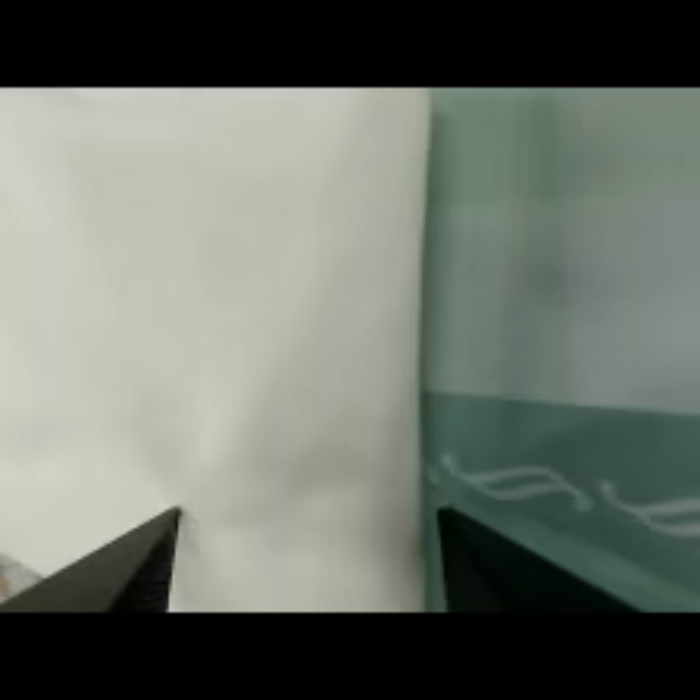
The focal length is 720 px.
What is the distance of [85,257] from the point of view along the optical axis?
0.702 feet

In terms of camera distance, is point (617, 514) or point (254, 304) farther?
point (254, 304)

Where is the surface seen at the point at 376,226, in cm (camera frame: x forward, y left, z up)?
(15.8, -1.6, 3.6)

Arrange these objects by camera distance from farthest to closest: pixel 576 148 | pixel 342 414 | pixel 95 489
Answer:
1. pixel 95 489
2. pixel 342 414
3. pixel 576 148

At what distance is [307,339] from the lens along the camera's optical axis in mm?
175

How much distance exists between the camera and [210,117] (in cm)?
17.7

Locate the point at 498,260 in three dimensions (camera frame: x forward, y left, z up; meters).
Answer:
(0.141, -0.038, 0.025)

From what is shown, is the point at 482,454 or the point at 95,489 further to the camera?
the point at 95,489

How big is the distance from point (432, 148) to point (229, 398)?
3.27 inches

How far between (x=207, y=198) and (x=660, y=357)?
0.11 meters

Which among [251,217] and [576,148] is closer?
[576,148]

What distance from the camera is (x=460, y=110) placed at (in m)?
0.14

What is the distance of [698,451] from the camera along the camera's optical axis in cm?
12.6

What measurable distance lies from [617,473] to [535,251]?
45mm

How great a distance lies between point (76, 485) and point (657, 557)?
0.17 metres

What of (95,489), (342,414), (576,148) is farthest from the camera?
(95,489)

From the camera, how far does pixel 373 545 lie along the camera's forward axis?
0.597 feet

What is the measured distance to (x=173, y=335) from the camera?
0.20 m

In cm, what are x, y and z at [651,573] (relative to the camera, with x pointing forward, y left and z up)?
(13.8, -6.7, -3.5)

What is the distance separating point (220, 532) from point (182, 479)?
19 mm

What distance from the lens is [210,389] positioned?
196 mm

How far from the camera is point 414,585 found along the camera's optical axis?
7.15 inches
